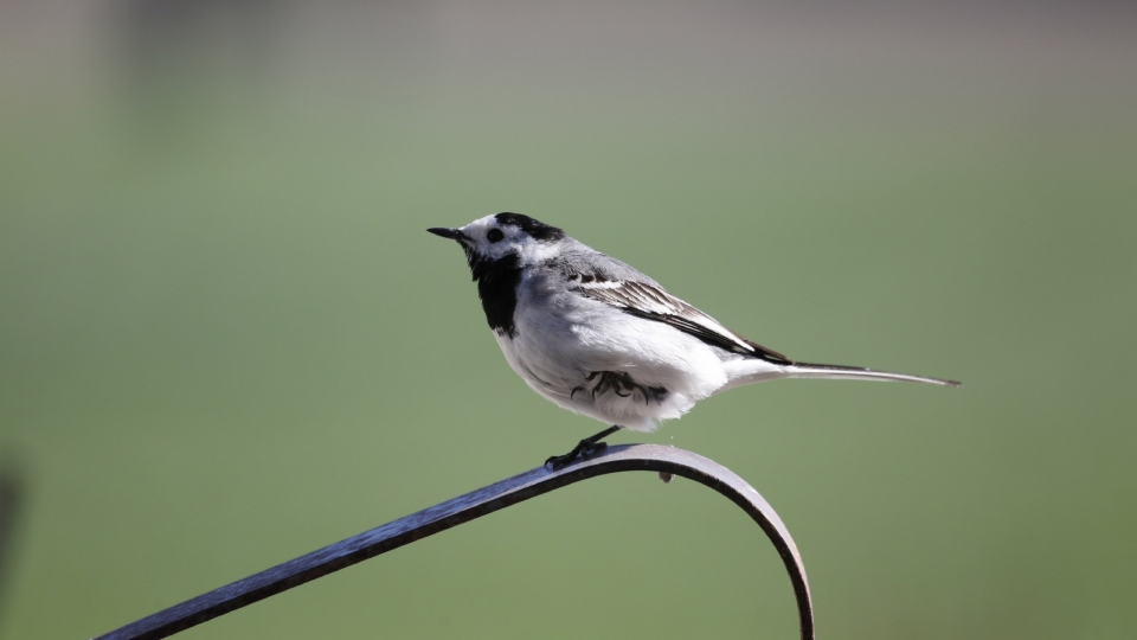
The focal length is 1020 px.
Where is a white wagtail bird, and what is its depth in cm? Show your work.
Position in the image: (612, 331)
Edges: (431, 231), (957, 384)
Apparent span = √((957 - 431)² + (384 - 231)²) = 548 px
Real span ≈ 17.6 cm
Depth = focal length · real span / apparent span = 1020 · 17.6 / 548 = 32.8 cm
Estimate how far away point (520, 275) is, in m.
0.331
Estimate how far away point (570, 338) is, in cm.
31.1
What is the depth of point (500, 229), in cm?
34.1
